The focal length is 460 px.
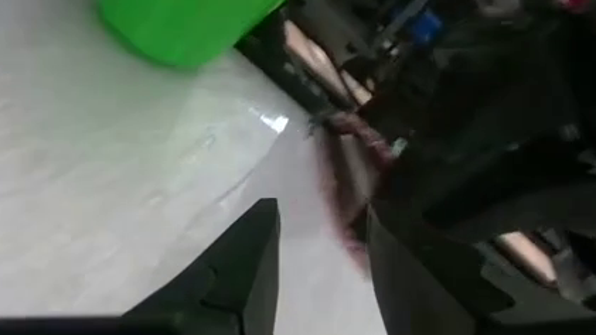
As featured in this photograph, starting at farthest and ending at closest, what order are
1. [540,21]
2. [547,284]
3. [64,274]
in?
[547,284], [64,274], [540,21]

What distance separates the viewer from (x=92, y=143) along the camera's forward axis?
0.27m

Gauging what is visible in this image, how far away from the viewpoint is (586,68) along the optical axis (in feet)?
0.50

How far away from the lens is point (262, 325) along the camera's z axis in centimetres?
9.1

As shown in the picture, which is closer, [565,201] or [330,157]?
[565,201]

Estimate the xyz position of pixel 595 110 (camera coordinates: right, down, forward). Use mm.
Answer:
(98, -19, 155)

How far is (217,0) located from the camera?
30.6 centimetres

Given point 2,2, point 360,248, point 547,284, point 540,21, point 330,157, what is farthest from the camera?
point 547,284

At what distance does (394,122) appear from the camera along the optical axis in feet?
1.57

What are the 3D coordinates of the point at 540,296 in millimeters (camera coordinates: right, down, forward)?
(33, 18, 66)

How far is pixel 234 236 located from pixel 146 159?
0.23 metres

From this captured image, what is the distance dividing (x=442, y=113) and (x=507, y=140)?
0.02m

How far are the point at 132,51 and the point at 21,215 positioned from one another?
0.17m

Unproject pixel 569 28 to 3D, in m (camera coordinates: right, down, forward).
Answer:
(0.090, -0.046, 0.152)

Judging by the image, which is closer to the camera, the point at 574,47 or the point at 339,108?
the point at 574,47

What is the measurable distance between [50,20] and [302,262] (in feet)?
0.81

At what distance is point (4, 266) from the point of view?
197 millimetres

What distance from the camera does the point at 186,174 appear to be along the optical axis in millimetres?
308

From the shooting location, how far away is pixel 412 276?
0.261ft

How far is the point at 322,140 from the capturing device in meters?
0.47

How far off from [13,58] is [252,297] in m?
0.27

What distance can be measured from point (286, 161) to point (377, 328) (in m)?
0.15
